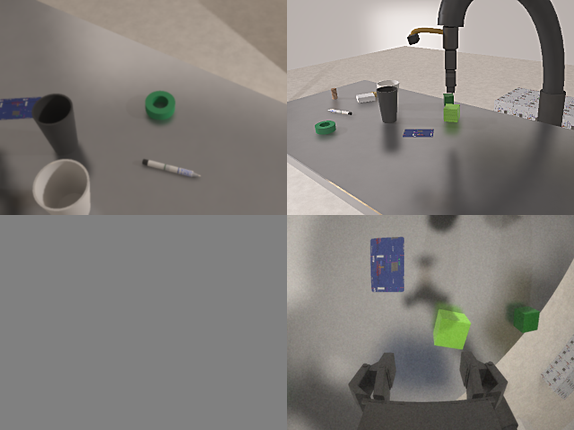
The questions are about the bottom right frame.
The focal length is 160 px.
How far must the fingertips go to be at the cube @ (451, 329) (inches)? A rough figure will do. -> 3 in
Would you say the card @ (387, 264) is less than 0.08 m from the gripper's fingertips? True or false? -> false
